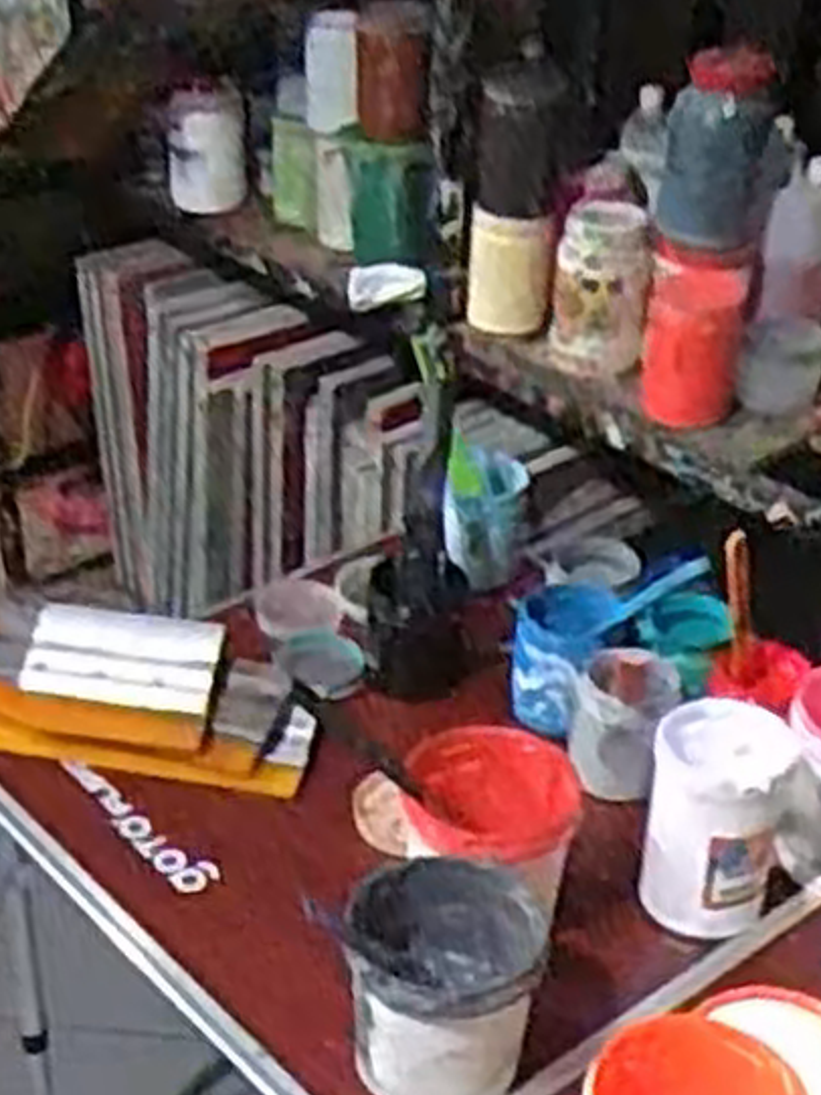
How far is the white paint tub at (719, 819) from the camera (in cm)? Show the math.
Endpoints: (738, 701), (681, 938)
Physical size ~ 17.8 cm
Size in the image = sqrt((738 - 681)**2 + (938 - 701)**2) = 244 px
Focal length ~ 1590 px
Depth = focal length * physical size / size in the image = 1590 * 17.8 / 244 = 116.0 cm
